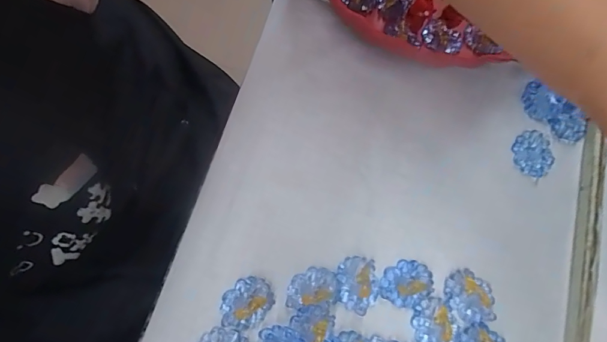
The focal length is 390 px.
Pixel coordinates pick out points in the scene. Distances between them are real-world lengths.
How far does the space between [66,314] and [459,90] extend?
1.265 ft

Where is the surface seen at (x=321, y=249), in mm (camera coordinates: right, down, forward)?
(13, 57, 285)

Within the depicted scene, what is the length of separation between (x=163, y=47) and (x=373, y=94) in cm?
22.0

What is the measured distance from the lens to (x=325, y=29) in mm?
338

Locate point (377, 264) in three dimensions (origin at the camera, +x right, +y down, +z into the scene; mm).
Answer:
(53, 67, 282)

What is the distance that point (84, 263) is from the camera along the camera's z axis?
0.344m

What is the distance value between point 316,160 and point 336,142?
0.074ft

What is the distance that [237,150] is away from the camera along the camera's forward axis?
0.303 metres

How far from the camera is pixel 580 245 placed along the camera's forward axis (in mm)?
285

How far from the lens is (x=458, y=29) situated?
0.332 metres

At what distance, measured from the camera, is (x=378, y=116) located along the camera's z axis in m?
0.321

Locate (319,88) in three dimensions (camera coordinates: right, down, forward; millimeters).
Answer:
(13, -69, 327)

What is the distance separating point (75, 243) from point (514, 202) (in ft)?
1.088

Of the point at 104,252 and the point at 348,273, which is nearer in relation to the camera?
the point at 348,273

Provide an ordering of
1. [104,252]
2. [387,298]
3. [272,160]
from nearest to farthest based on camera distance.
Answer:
[387,298], [272,160], [104,252]

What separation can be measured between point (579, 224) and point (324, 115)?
0.684ft

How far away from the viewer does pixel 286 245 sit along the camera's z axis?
0.935 ft

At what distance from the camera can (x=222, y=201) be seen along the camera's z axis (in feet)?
0.952

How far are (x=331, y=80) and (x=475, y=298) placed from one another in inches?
7.83

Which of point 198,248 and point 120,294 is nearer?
point 198,248

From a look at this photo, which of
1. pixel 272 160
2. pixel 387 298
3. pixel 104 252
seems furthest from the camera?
pixel 104 252

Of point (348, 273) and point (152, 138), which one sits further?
point (152, 138)

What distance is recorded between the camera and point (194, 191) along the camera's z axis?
1.230ft
